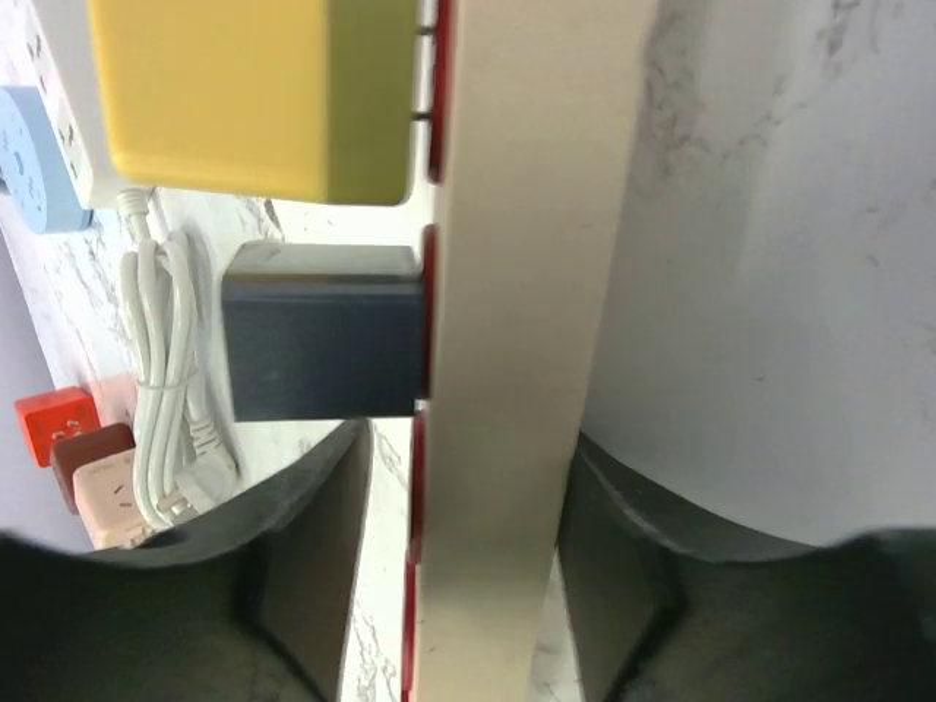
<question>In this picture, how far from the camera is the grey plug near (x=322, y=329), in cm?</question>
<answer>Estimated at 9.7 cm.</answer>
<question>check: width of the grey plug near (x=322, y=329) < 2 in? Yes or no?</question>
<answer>yes</answer>
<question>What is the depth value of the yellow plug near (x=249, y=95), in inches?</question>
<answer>Somewhere near 3.3 in.</answer>
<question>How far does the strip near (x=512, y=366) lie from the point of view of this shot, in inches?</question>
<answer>Approximately 4.0 in.</answer>
